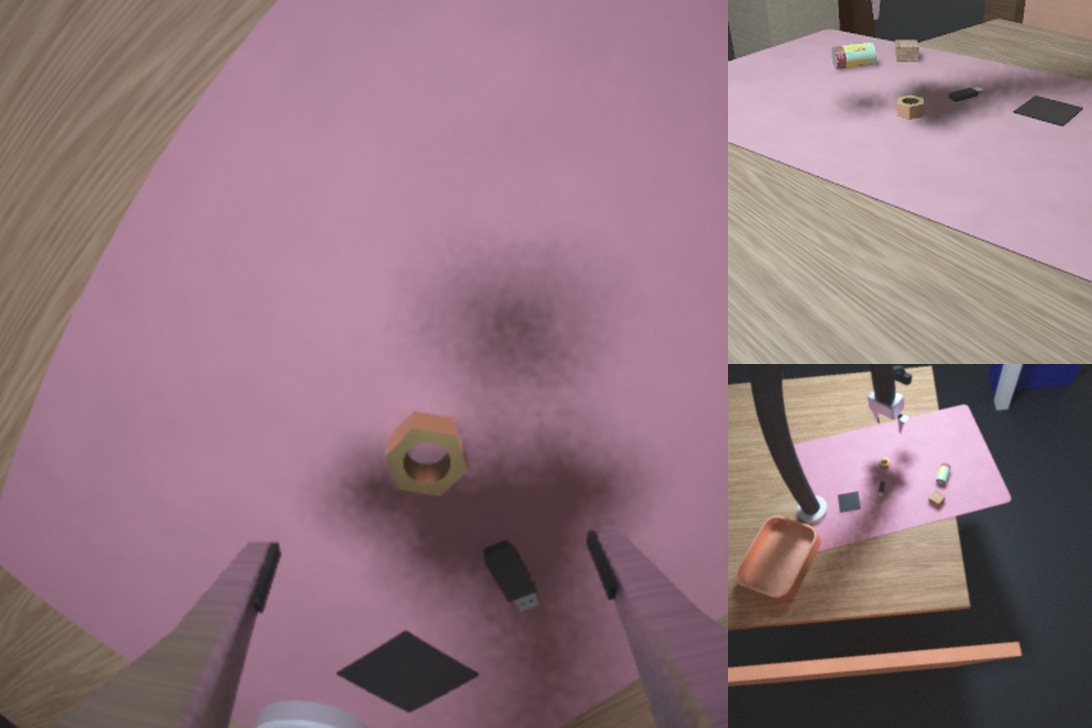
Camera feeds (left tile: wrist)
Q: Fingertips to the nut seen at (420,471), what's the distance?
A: 13.0 cm.
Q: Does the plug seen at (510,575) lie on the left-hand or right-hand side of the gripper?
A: Right.
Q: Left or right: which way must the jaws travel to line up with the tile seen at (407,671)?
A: Left.
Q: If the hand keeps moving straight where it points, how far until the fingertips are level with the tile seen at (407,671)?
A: 12.4 cm.
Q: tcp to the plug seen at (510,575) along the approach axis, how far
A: 11.8 cm.
